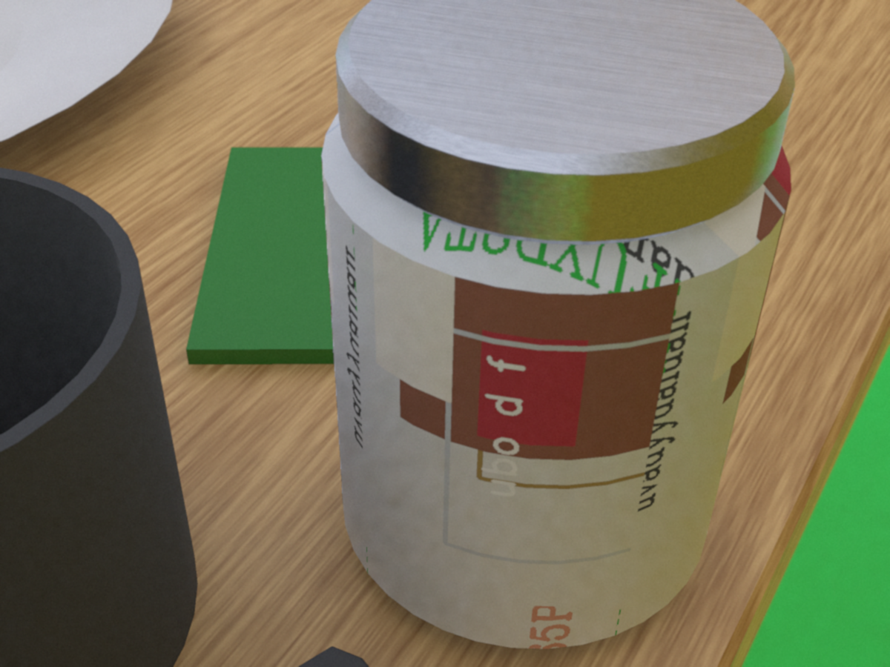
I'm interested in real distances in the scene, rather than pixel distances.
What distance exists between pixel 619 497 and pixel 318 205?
0.547 feet

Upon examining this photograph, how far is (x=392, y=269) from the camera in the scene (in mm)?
176

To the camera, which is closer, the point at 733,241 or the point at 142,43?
the point at 733,241

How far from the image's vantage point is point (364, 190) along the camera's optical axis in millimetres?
180

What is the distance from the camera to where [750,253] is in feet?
0.577

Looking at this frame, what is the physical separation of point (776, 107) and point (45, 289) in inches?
5.57

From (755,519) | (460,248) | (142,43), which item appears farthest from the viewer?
(142,43)

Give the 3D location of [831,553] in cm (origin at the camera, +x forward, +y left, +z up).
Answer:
(110.9, -36.7, -20.9)

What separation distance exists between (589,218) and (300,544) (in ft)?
0.382

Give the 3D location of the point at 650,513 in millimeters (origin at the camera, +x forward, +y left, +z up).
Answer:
(203, -36, -31)

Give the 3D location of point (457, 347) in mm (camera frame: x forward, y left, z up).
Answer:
(177, -2, -2)

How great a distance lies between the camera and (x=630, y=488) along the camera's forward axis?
196 millimetres

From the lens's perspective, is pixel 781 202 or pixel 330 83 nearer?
pixel 781 202

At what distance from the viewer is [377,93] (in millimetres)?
169

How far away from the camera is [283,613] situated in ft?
0.768

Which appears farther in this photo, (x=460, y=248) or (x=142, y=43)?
(x=142, y=43)

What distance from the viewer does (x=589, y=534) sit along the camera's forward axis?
0.201m

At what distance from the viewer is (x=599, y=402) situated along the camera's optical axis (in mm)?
181

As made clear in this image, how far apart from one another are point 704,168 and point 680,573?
9.6 cm

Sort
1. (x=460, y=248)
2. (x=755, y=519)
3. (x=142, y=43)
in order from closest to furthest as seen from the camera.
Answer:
(x=460, y=248) → (x=755, y=519) → (x=142, y=43)

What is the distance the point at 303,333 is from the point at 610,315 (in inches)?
5.38

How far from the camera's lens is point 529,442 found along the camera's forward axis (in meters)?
0.186

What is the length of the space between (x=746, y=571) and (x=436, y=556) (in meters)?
0.073
